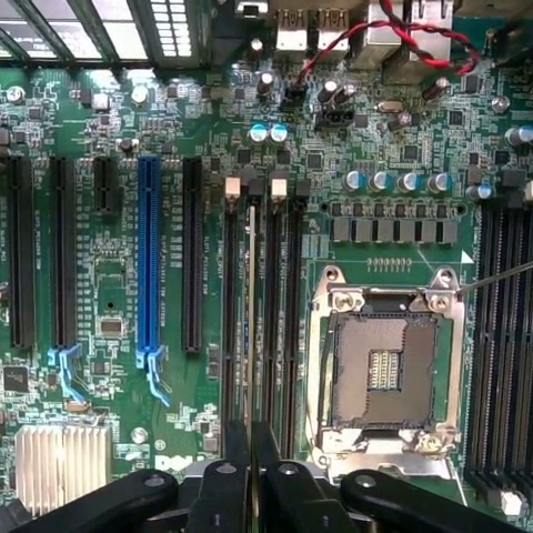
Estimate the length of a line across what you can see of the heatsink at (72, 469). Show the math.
Physical size ≈ 4.6 cm
Opposite edges: (16, 469), (110, 469)
Size in pixels = 110 − 16 = 94 px
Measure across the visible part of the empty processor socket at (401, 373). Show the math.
Physical size ≈ 7.7 cm
Opposite edges: (307, 370), (459, 375)
Size in pixels = √((459 − 307)² + (375 − 370)²) = 152 px
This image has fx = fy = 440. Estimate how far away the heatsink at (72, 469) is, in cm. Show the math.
Depth = focal length × physical size ÷ size in pixels = 440 × 4.6 ÷ 94 = 21.5 cm
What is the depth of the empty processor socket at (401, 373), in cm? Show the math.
Depth = focal length × physical size ÷ size in pixels = 440 × 7.7 ÷ 152 = 22.3 cm
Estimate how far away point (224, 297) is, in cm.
21.2
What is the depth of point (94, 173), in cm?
20.2
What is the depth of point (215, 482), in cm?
9.5
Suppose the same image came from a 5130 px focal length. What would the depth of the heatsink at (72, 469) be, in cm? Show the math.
Depth = focal length × physical size ÷ size in pixels = 5130 × 4.6 ÷ 94 = 251.0 cm
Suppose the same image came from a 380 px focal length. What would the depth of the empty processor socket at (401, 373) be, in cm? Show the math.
Depth = focal length × physical size ÷ size in pixels = 380 × 7.7 ÷ 152 = 19.2 cm
